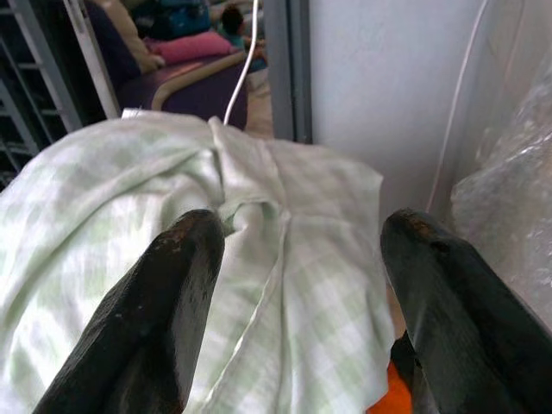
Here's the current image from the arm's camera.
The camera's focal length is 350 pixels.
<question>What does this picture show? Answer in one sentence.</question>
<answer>Two dark gripper fingers reach toward a pale checked cloth, with clear plastic at the right and a cluttered room behind.</answer>
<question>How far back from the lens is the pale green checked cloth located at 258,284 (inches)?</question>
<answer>7.5</answer>
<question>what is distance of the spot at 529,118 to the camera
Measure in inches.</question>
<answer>8.8</answer>
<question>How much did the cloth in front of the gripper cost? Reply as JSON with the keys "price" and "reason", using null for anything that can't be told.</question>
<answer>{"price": null, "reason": "The photo doesn't show what the cloth cost."}</answer>
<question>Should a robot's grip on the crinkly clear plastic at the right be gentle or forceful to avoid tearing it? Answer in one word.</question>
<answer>Gentle</answer>
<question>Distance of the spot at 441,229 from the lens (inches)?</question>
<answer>3.3</answer>
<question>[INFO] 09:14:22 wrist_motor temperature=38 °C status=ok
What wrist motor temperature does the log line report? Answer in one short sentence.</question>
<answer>The log reports a wrist motor temperature of 38 °C.</answer>
